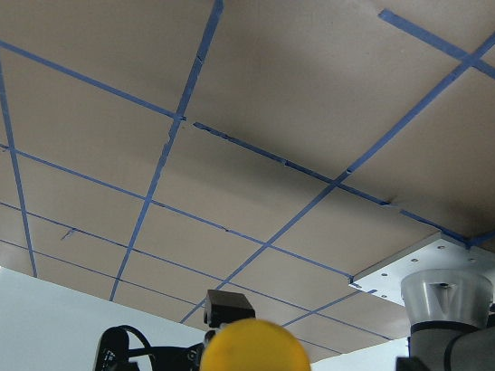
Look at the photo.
L/R offset to the yellow button seen at column 254, row 368: left 0.005m
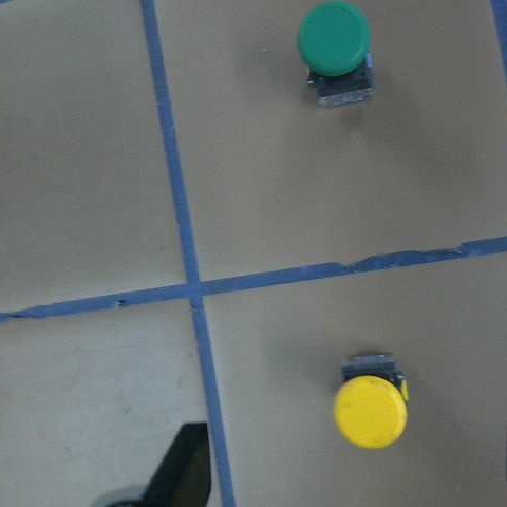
L/R offset to the green button seen at column 334, row 39: left 0.004m
